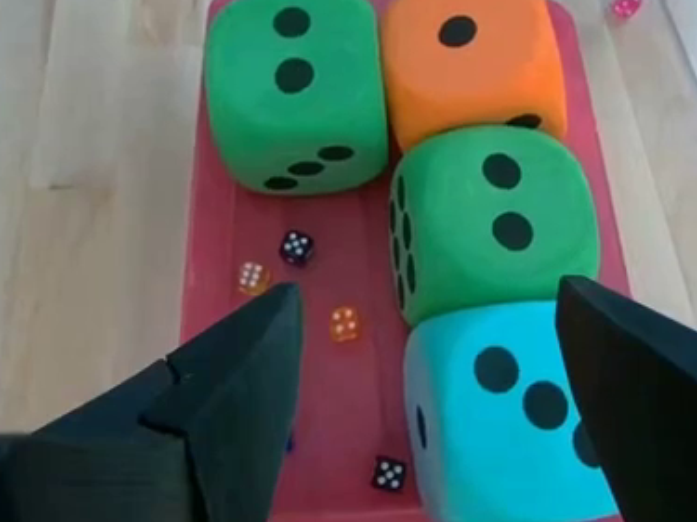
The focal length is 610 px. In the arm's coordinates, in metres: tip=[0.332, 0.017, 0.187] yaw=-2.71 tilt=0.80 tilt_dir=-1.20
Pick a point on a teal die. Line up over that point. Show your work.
Teal die: at (510, 409)
Spot straight below the gripper: (383, 429)
Offset right in the image ≈ 0.040 m
Offset up in the image ≈ -0.001 m
Image right, in the arm's axes = (cos(yaw), sin(yaw)) = (cos(-2.71), sin(-2.71)) = (-0.908, -0.418)
Image up, in the arm's axes = (-sin(yaw), cos(yaw)) = (0.418, -0.908)
Move = offset right × image right + offset up × image up = 0.040 × (-0.908, -0.418) + (-0.001) × (0.418, -0.908) = (-0.037, -0.016) m
New position = tip + move = (0.332, 0.017) + (-0.037, -0.016) = (0.295, 0.001) m
Length of the move = √((-0.037)² + (-0.016)²) = 0.040 m
Lined up before moving (within 0.02 m)? 0.040 ≥ 0.02, so no
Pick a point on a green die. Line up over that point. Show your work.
Green die: at (290, 84)
Spot straight below the gripper: (383, 429)
Offset right in the image ≈ -0.045 m
Offset up in the image ≈ 0.132 m
Image right, in the arm's axes = (cos(yaw), sin(yaw)) = (cos(-2.71), sin(-2.71)) = (-0.908, -0.418)
Image up, in the arm's axes = (-sin(yaw), cos(yaw)) = (0.418, -0.908)
Move = offset right × image right + offset up × image up = -0.045 × (-0.908, -0.418) + 0.132 × (0.418, -0.908) = (0.096, -0.101) m
New position = tip + move = (0.332, 0.017) + (0.096, -0.101) = (0.428, -0.084) m
Length of the move = √(0.096² + (-0.101)²) = 0.139 m
Lined up before moving (within 0.02 m)? 0.139 ≥ 0.02, so no
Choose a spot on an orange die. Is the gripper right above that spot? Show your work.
Orange die: at (473, 51)
Spot straight below the gripper: (383, 429)
Offset right in the image ≈ 0.034 m
Offset up in the image ≈ 0.150 m
Image right, in the arm's axes = (cos(yaw), sin(yaw)) = (cos(-2.71), sin(-2.71)) = (-0.908, -0.418)
Image up, in the arm's axes = (-sin(yaw), cos(yaw)) = (0.418, -0.908)
Move = offset right × image right + offset up × image up = 0.034 × (-0.908, -0.418) + 0.150 × (0.418, -0.908) = (0.032, -0.150) m
New position = tip + move = (0.332, 0.017) + (0.032, -0.150) = (0.364, -0.133) m
Length of the move = √(0.032² + (-0.150)²) = 0.153 m
Lined up (within 0.02 m)? 0.153 ≥ 0.02, so no
